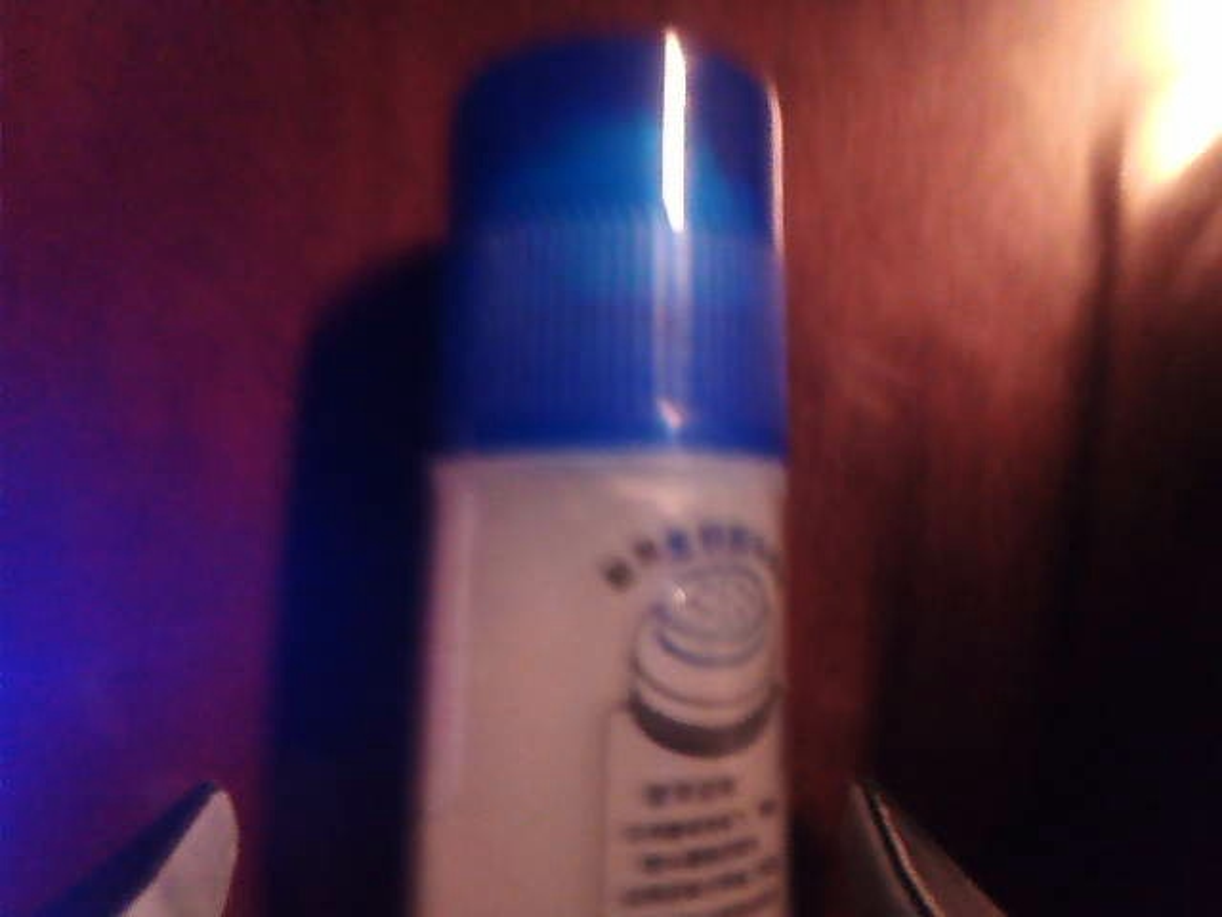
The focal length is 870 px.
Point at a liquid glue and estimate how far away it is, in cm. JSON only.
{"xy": [604, 774], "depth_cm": 8.4}
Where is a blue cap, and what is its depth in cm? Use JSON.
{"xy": [613, 319], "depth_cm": 8.7}
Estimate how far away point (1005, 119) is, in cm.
12.7
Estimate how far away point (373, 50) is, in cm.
12.7
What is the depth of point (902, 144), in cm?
12.5
